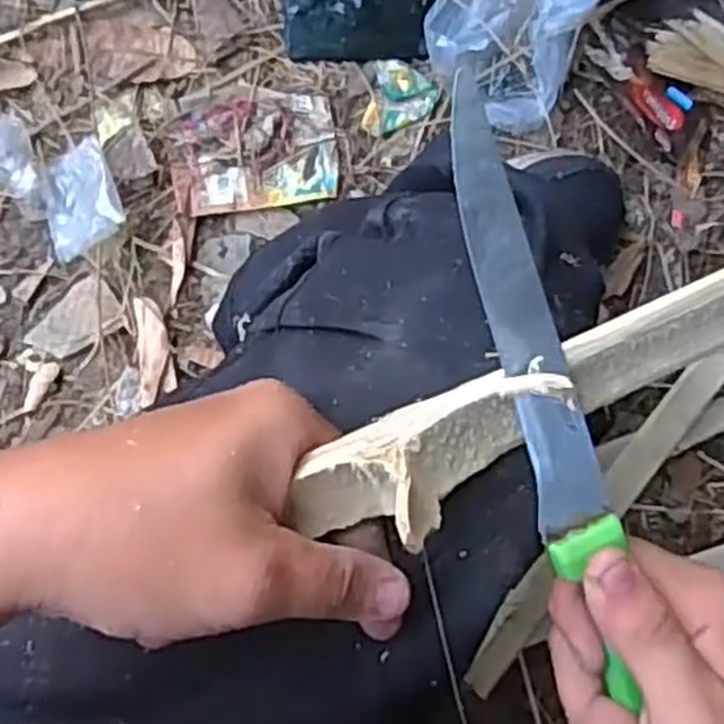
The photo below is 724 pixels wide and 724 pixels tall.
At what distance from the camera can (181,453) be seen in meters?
0.239

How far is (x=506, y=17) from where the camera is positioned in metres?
0.697

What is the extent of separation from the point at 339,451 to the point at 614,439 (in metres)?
0.519

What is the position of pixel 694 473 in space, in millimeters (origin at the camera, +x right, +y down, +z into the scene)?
(284, 93, 751)

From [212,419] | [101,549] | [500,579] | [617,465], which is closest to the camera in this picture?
[101,549]

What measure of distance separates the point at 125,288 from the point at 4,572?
53.7cm

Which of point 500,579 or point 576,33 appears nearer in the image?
point 500,579

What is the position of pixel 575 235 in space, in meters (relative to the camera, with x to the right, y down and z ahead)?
(0.177, -0.106, 0.710)

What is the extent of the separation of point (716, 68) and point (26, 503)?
690 millimetres

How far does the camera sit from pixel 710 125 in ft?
2.484

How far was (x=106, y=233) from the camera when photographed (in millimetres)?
710

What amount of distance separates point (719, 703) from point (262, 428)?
150 mm

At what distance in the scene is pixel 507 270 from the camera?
0.804 ft

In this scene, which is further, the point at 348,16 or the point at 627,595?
the point at 348,16

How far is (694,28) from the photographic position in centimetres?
73.2

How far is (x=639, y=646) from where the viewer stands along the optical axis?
260 mm

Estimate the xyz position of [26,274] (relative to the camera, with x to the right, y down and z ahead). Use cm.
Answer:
(-28.1, -7.5, 73.9)

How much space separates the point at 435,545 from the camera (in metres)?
0.283

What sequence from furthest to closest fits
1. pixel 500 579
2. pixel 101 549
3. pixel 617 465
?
1. pixel 617 465
2. pixel 500 579
3. pixel 101 549

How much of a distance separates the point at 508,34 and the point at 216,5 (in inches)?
10.46

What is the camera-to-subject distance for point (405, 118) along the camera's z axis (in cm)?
75.2

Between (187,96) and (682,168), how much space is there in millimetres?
445

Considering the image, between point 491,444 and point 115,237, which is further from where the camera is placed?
point 115,237
